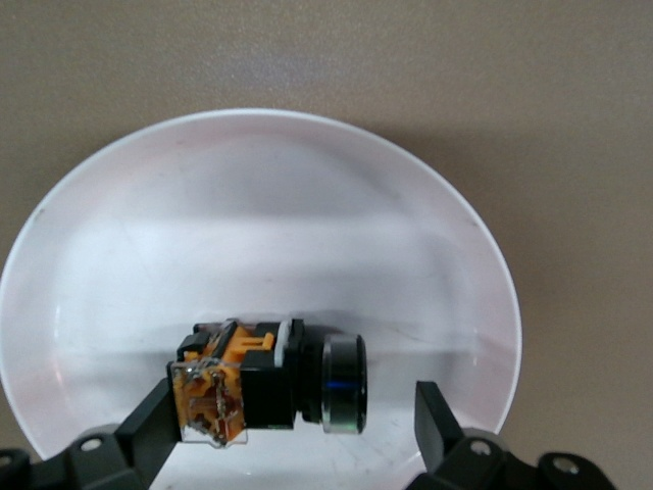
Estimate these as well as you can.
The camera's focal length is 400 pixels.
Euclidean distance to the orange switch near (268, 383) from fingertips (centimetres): 3
